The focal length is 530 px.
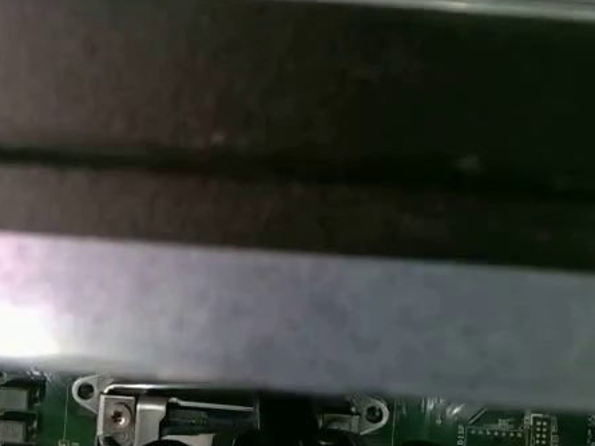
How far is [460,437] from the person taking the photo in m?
0.181

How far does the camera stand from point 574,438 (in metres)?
0.184

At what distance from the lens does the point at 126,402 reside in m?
0.168

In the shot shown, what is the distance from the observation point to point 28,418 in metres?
0.167

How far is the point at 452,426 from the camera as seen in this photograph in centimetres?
18.0

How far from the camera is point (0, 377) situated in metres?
0.167

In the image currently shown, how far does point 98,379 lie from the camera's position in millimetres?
170

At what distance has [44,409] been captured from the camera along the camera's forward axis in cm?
17.0
